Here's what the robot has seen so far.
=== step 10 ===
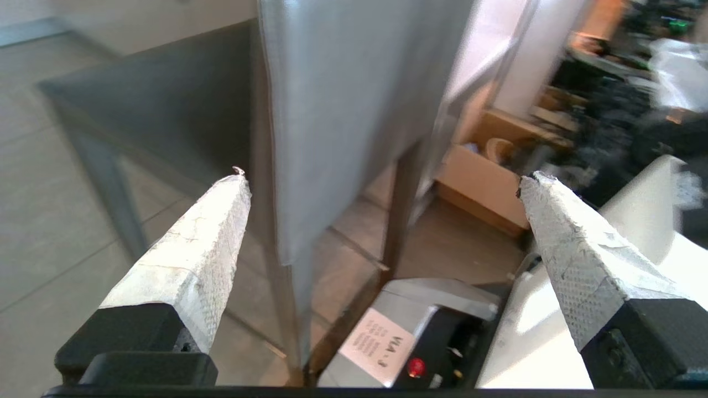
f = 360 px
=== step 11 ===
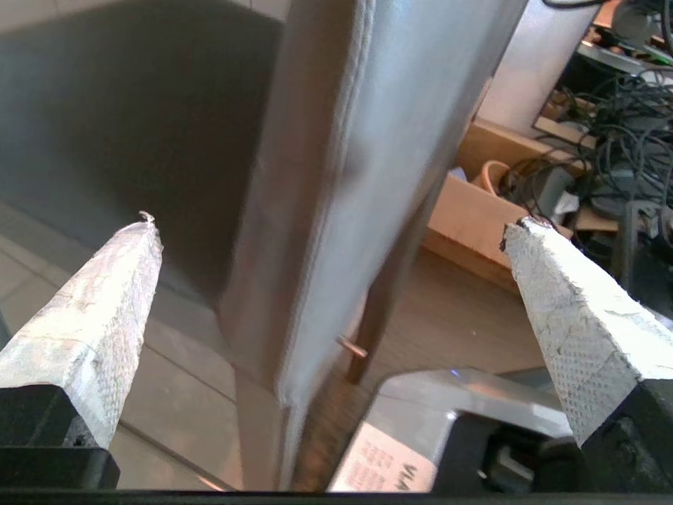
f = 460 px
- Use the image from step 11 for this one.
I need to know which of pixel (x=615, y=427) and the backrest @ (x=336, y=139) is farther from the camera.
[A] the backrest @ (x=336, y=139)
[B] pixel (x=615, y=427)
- A
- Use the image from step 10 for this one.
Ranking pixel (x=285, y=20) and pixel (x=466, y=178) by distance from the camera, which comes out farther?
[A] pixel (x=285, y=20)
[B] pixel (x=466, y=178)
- B
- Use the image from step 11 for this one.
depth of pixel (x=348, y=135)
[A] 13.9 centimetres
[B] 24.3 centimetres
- A
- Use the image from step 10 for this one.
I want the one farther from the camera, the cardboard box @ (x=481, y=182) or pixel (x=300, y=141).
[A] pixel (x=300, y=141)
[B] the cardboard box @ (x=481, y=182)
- B
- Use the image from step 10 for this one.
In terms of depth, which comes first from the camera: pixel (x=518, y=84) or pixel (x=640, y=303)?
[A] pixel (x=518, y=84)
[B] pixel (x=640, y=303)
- B
